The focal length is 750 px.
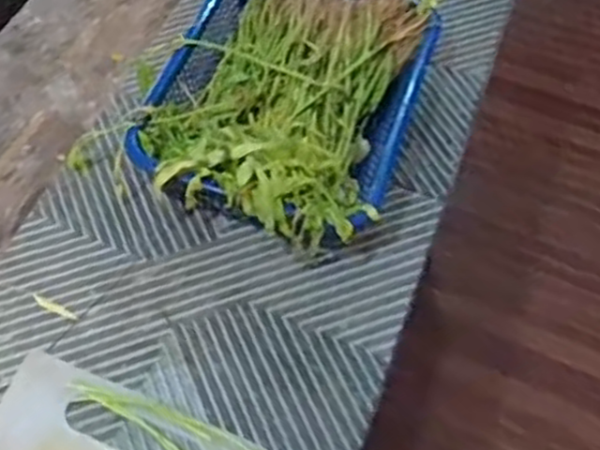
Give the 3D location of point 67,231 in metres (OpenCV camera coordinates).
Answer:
(-0.248, 0.007, 0.770)

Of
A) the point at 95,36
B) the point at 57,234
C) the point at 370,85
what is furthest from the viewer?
the point at 95,36

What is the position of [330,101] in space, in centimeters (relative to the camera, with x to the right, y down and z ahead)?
(2.8, -13.4, 82.6)

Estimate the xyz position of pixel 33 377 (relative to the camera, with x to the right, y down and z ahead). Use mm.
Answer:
(-253, 145, 682)

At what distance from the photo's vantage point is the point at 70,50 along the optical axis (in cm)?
92.2

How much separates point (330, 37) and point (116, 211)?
1.026 feet

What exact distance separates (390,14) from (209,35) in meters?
0.21

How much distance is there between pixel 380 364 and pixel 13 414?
13.55 inches

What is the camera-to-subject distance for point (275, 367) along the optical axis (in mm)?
723

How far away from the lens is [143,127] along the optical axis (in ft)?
2.47

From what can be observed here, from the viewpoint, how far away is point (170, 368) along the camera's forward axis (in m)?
0.70

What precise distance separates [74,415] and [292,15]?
1.694 ft

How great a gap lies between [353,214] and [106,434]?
0.30 meters

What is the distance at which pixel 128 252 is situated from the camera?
0.77 m

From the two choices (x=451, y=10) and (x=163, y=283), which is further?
(x=451, y=10)

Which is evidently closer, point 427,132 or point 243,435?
point 243,435

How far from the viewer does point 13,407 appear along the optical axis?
0.66 metres

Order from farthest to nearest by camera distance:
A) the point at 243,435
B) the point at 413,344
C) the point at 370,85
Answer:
the point at 413,344
the point at 370,85
the point at 243,435

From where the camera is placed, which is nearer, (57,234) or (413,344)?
(57,234)

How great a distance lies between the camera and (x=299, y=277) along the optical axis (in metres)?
0.77

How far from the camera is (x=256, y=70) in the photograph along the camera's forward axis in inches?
33.53

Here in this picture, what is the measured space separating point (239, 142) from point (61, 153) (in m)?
0.23

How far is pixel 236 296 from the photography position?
753 millimetres
